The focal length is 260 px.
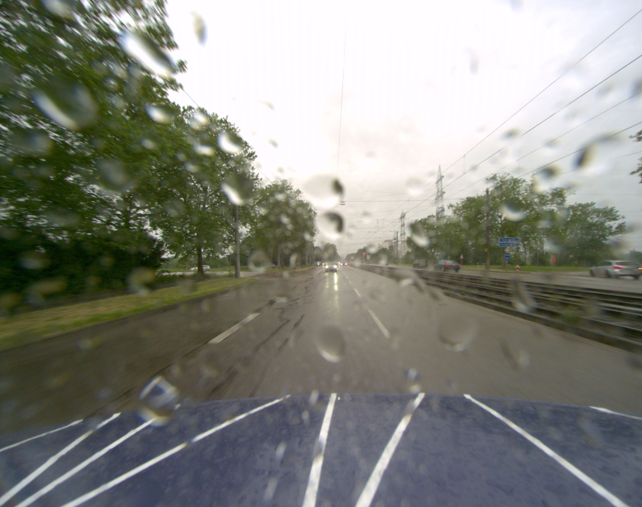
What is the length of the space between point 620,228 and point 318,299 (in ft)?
254

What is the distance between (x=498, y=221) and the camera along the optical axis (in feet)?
117

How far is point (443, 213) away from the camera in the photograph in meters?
66.6

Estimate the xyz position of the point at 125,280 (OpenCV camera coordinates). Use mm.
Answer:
(-14021, 1983, 19555)

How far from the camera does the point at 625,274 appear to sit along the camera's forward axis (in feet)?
60.3

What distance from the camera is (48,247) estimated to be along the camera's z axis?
47.2 feet

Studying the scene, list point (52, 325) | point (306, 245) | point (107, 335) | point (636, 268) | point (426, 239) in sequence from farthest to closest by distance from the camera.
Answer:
point (426, 239) → point (306, 245) → point (636, 268) → point (52, 325) → point (107, 335)

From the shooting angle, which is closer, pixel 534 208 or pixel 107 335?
pixel 107 335

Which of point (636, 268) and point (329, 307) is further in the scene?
point (636, 268)

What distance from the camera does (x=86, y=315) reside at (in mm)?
9115

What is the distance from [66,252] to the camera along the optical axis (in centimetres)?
1563

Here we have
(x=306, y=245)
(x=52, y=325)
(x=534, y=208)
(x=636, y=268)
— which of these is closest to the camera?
(x=52, y=325)

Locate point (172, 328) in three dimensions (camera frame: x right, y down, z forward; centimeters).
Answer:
(-392, 201, 705)

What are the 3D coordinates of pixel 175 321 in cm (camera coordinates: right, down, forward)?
(-436, 206, 802)

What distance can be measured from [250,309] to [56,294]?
11.8 m

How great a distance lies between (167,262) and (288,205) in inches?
1020

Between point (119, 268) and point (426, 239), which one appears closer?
point (119, 268)

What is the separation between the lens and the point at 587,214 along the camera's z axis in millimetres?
55638

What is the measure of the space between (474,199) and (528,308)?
3773 cm

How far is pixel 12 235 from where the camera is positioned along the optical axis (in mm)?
12864

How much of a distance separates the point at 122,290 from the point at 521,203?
1973 inches

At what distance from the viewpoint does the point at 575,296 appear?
1022cm

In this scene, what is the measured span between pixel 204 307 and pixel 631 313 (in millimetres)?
13916
